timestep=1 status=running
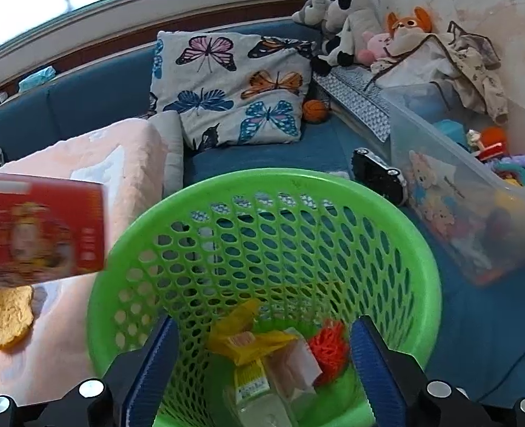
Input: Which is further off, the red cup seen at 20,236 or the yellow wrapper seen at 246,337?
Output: The yellow wrapper
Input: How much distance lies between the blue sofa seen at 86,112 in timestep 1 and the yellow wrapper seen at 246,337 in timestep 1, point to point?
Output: 122 cm
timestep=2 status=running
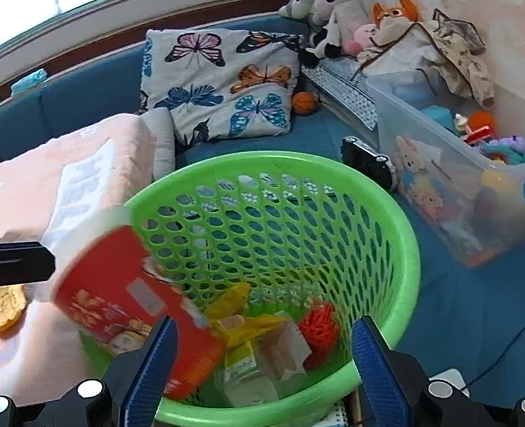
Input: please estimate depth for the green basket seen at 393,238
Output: 25 cm
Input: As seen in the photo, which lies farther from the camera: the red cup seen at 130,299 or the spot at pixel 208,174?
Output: The spot at pixel 208,174
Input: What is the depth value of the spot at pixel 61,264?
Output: 17 cm
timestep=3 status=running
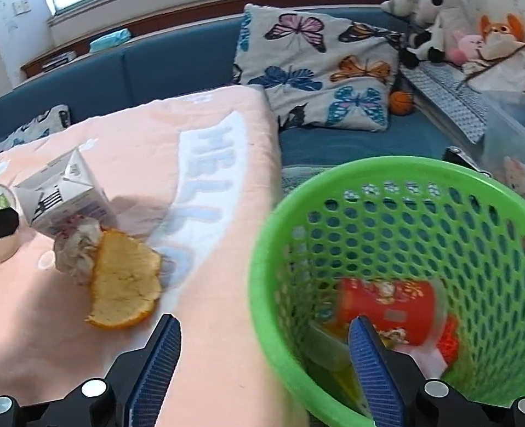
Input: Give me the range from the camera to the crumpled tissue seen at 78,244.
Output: 24 cm
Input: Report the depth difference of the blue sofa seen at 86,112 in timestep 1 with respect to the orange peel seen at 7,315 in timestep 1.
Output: 96 cm
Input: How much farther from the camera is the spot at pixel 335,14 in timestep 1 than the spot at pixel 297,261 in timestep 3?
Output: 77 cm
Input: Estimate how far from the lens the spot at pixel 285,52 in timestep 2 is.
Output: 116 cm
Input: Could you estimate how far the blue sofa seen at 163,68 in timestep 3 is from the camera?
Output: 121 cm
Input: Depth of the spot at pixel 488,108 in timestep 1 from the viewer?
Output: 61 cm
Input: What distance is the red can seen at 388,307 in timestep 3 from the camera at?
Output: 32 cm
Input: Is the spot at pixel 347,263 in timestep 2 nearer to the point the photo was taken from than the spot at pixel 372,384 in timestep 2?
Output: Nope
